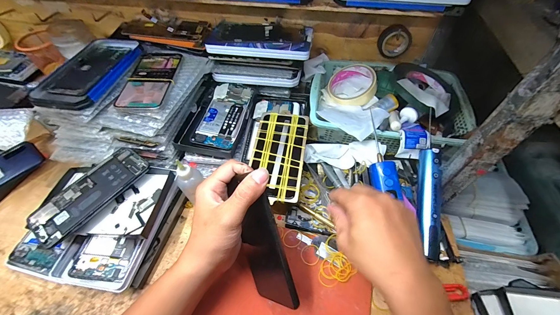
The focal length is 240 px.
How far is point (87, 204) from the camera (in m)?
0.350
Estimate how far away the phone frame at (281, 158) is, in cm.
39.5
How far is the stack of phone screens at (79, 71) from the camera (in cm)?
40.3
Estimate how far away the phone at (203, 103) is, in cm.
44.8
